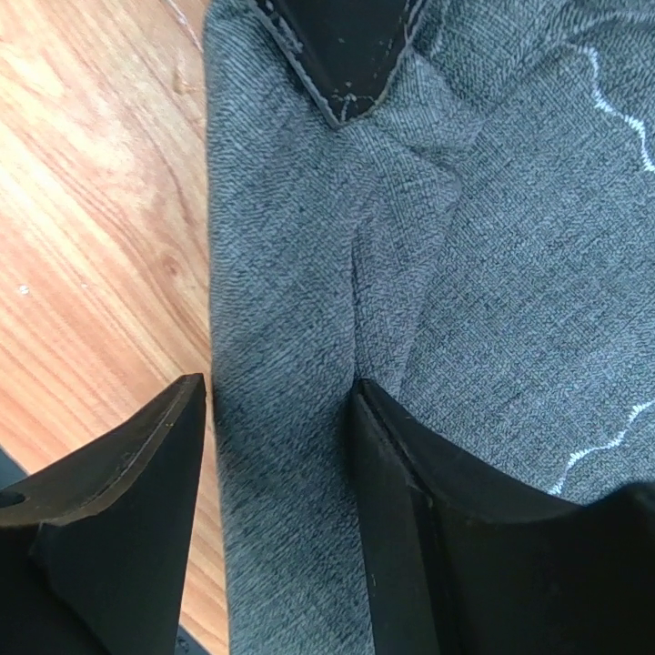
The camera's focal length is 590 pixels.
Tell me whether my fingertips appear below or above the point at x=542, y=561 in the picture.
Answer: above
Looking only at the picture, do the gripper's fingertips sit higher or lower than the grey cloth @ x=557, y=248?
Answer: lower
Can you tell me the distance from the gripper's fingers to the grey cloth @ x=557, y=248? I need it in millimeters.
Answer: about 88 millimeters
